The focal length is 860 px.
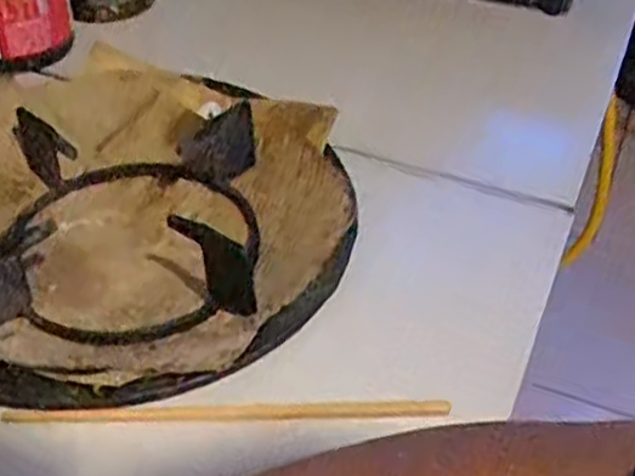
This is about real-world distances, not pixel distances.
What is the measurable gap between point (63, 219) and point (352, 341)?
33.8 centimetres

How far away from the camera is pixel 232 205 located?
0.641 m

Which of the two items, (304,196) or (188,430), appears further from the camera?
(304,196)

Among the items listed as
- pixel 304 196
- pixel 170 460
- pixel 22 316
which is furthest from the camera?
pixel 304 196

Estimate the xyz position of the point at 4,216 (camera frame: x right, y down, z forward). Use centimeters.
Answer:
(-23.3, -1.6, 63.2)

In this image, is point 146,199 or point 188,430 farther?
point 146,199

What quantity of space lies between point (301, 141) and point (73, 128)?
0.187m

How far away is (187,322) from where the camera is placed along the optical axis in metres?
0.559

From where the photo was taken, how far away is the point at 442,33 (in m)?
0.999

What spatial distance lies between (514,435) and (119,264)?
0.359 meters

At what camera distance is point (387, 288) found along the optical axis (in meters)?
0.814

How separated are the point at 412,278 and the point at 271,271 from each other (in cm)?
26.3

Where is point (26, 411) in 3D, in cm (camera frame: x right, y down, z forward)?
(-16.0, 9.5, 46.7)

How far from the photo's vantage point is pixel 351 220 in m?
0.571

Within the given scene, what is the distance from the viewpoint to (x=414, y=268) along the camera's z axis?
791 mm

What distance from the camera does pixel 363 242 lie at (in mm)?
772

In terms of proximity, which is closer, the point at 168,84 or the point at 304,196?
the point at 304,196

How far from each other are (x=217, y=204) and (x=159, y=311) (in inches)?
4.21

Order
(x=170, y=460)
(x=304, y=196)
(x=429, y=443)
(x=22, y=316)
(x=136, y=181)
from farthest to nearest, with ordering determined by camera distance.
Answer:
(x=136, y=181) > (x=304, y=196) > (x=22, y=316) > (x=170, y=460) > (x=429, y=443)

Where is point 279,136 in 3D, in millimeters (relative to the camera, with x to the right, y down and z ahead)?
(-28, -76, 647)

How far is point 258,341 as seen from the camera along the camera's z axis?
0.498m

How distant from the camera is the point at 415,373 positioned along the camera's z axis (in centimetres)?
88.3

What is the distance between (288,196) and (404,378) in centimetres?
34.3
